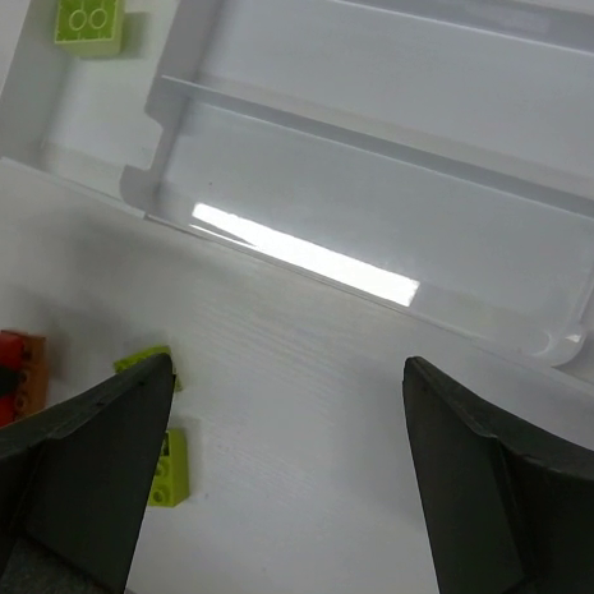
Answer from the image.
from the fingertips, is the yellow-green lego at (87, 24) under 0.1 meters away No
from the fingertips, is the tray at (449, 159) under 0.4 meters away Yes
